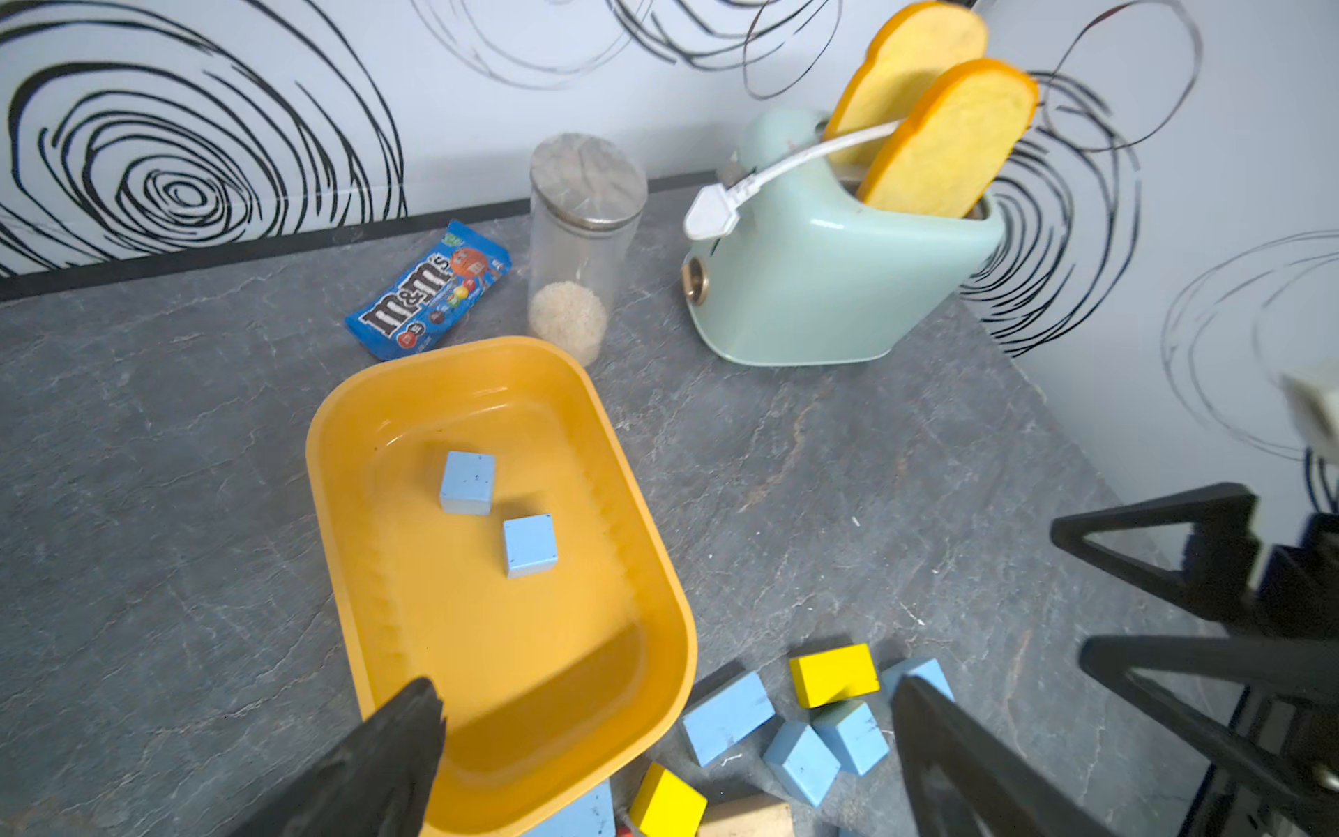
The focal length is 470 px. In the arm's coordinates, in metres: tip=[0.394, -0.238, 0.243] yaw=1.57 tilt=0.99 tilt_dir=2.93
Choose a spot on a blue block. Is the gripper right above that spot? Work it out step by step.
Blue block: pixel (732, 710)
Spot straight below the gripper: (555, 687)
Offset right in the picture ≈ 0.114 m
Offset up in the picture ≈ -0.013 m
Picture right, in the arm's axes = (cos(yaw), sin(yaw)) = (cos(1.57), sin(1.57)) = (0.001, 1.000)
Picture up, in the arm's axes = (-sin(yaw), cos(yaw)) = (-1.000, 0.001)
Move = offset right × picture right + offset up × picture up = 0.114 × (0.001, 1.000) + (-0.013) × (-1.000, 0.001) = (0.013, 0.114) m
Goal = tip + move = (0.394, -0.238) + (0.013, 0.114) = (0.407, -0.124) m
Length of the move = √(0.013² + 0.114²) = 0.115 m
Lined up (within 0.02 m)? 0.115 ≥ 0.02, so no
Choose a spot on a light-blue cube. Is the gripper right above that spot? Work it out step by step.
Light-blue cube: pixel (844, 725)
Spot straight below the gripper: (555, 687)
Offset right in the picture ≈ 0.186 m
Offset up in the picture ≈ -0.022 m
Picture right, in the arm's axes = (cos(yaw), sin(yaw)) = (cos(1.57), sin(1.57)) = (0.001, 1.000)
Picture up, in the arm's axes = (-sin(yaw), cos(yaw)) = (-1.000, 0.001)
Move = offset right × picture right + offset up × picture up = 0.186 × (0.001, 1.000) + (-0.022) × (-1.000, 0.001) = (0.022, 0.186) m
Goal = tip + move = (0.394, -0.238) + (0.022, 0.186) = (0.416, -0.052) m
Length of the move = √(0.022² + 0.186²) = 0.187 m
Lined up (within 0.02 m)? 0.187 ≥ 0.02, so no
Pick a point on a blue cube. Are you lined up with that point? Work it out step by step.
Blue cube: pixel (527, 533)
Spot straight below the gripper: (555, 687)
Offset right in the picture ≈ -0.028 m
Offset up in the picture ≈ 0.081 m
Picture right, in the arm's axes = (cos(yaw), sin(yaw)) = (cos(1.57), sin(1.57)) = (0.001, 1.000)
Picture up, in the arm's axes = (-sin(yaw), cos(yaw)) = (-1.000, 0.001)
Move = offset right × picture right + offset up × picture up = -0.028 × (0.001, 1.000) + 0.081 × (-1.000, 0.001) = (-0.081, -0.028) m
Goal = tip + move = (0.394, -0.238) + (-0.081, -0.028) = (0.313, -0.266) m
Length of the move = √((-0.081)² + (-0.028)²) = 0.086 m
Lined up (within 0.02 m)? 0.086 ≥ 0.02, so no
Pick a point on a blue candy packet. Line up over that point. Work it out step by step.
Blue candy packet: pixel (429, 298)
Spot straight below the gripper: (555, 687)
Offset right in the picture ≈ -0.124 m
Offset up in the picture ≈ 0.257 m
Picture right, in the arm's axes = (cos(yaw), sin(yaw)) = (cos(1.57), sin(1.57)) = (0.001, 1.000)
Picture up, in the arm's axes = (-sin(yaw), cos(yaw)) = (-1.000, 0.001)
Move = offset right × picture right + offset up × picture up = -0.124 × (0.001, 1.000) + 0.257 × (-1.000, 0.001) = (-0.257, -0.124) m
Goal = tip + move = (0.394, -0.238) + (-0.257, -0.124) = (0.137, -0.362) m
Length of the move = √((-0.257)² + (-0.124)²) = 0.285 m
Lined up to begin with (within 0.02 m)? 0.285 ≥ 0.02, so no
